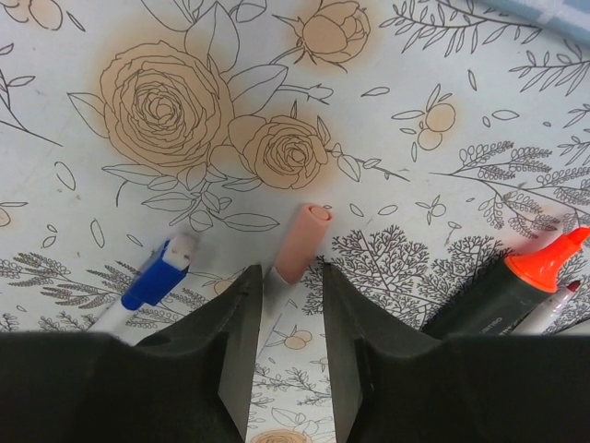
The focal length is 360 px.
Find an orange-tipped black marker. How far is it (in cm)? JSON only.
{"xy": [521, 281], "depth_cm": 14.3}
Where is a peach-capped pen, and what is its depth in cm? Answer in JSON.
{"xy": [304, 239], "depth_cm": 13.9}
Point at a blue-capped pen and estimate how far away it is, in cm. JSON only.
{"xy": [167, 268], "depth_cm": 13.1}
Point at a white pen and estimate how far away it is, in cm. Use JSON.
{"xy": [548, 311], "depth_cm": 16.5}
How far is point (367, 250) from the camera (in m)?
0.148
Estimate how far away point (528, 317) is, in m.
0.172
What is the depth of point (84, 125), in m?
0.113
